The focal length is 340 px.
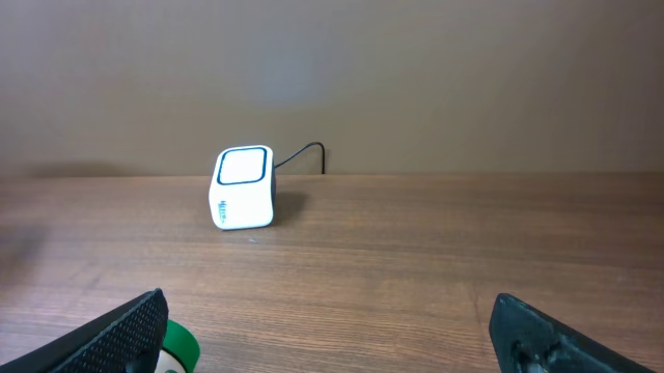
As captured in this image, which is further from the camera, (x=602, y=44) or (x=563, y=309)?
(x=602, y=44)

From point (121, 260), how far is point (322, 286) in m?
0.280

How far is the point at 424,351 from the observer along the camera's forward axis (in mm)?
288

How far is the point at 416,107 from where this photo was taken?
56.6 centimetres

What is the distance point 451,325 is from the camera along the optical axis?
1.018 ft

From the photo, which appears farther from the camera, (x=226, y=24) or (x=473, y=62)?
(x=226, y=24)

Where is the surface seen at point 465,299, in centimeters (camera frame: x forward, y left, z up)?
(33.8, -13.8, -11.6)

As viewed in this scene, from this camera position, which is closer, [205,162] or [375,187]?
[375,187]

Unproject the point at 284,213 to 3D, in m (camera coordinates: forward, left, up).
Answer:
(0.527, 0.069, -0.045)

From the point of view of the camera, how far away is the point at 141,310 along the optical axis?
0.270 feet

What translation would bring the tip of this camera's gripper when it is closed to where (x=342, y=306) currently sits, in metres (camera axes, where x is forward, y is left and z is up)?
(0.248, -0.015, -0.089)

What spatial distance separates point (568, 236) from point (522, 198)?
105 mm

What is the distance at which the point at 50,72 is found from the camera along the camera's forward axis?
0.657 meters

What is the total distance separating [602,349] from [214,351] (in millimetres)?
312

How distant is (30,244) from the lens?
50.6cm

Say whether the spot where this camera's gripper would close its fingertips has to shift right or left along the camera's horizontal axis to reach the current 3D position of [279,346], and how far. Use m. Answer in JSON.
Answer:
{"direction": "left", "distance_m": 0.045}

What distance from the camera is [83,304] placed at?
1.239 feet

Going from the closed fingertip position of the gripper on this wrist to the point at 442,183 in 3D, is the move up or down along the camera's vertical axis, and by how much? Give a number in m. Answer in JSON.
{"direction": "up", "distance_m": 0.037}

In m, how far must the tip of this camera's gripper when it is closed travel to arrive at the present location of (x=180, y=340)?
0.213

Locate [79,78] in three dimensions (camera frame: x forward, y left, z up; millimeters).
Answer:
(652, 488, 210)

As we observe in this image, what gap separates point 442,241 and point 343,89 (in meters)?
0.301

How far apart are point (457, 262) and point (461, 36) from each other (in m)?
0.339

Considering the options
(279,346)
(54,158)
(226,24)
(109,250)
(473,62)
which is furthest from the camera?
(54,158)

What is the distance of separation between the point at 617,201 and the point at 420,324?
383 mm

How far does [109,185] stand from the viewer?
2.272 ft

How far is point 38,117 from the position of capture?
71.4 centimetres

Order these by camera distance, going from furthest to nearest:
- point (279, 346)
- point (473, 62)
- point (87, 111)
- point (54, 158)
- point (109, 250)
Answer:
1. point (54, 158)
2. point (87, 111)
3. point (473, 62)
4. point (109, 250)
5. point (279, 346)
